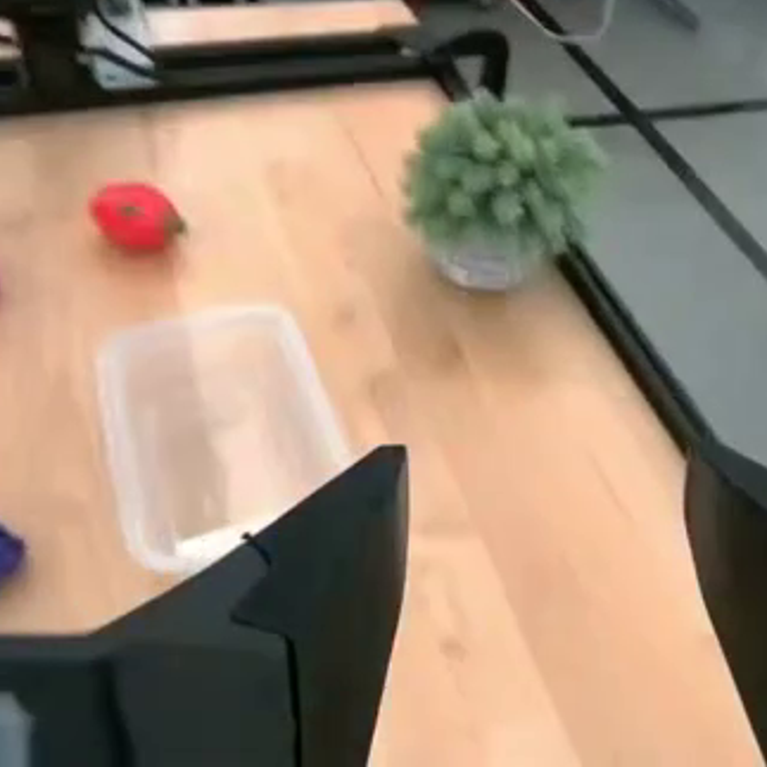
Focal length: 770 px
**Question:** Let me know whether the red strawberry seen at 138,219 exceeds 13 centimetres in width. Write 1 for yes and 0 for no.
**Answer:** 0

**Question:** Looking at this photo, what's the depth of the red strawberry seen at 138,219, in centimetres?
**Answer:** 57.0

